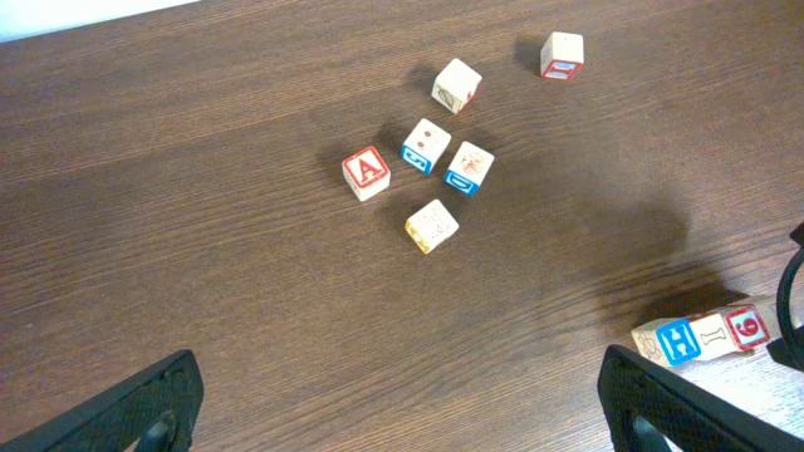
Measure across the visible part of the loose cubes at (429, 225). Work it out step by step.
Actual size ≈ 3.3 cm
Edges: (418, 210), (442, 242)
Size in the image = √((442 - 418)² + (242 - 210)²) = 40 px
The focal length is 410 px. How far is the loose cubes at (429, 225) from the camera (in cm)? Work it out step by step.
Depth = focal length · actual size / size in the image = 410 · 3.3 / 40 = 33.8 cm
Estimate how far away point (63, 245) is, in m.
0.33
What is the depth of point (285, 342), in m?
0.33
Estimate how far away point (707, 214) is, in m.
0.39
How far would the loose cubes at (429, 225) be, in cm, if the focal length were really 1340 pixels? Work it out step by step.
Depth = focal length · actual size / size in the image = 1340 · 3.3 / 40 = 110.5 cm
